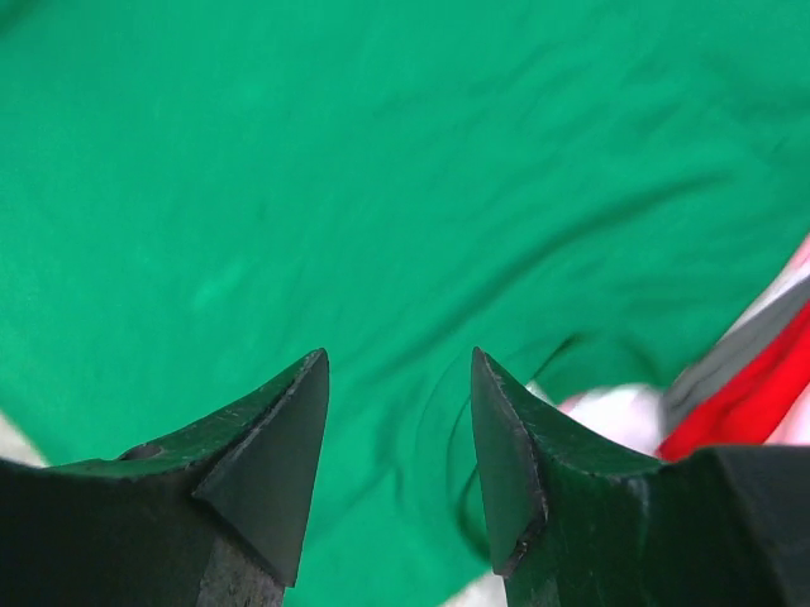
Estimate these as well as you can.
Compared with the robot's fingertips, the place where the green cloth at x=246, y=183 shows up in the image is higher.
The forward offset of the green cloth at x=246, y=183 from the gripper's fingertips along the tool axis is 16.2cm.
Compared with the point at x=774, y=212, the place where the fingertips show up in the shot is lower.
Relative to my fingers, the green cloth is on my left.
